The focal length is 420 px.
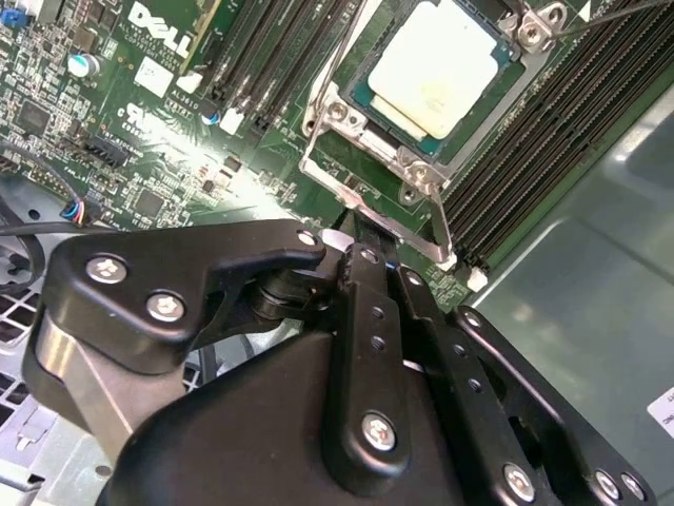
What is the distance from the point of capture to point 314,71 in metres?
0.176

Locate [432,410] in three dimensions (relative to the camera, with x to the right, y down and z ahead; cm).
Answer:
(2.0, 3.2, 8.4)

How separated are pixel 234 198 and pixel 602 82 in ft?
0.571

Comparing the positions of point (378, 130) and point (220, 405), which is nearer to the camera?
point (220, 405)

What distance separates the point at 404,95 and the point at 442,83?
1.6 cm

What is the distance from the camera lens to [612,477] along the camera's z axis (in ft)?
0.276

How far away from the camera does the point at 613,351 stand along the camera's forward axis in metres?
0.144

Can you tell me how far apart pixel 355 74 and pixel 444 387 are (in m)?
0.138

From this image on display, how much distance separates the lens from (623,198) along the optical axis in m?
0.176

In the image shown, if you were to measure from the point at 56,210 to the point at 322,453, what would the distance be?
21.4 centimetres

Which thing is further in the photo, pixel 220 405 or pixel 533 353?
pixel 533 353

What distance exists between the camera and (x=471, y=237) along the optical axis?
0.208 m

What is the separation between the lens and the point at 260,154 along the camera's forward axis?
0.630ft

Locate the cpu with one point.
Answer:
(438, 66)

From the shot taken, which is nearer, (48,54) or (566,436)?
(566,436)

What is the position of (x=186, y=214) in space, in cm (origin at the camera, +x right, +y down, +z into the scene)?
(-7.3, -1.7, 20.4)

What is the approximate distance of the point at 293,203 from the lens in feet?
0.666

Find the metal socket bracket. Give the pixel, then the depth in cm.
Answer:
(385, 151), 18.7 cm

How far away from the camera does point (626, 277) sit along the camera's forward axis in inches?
6.12
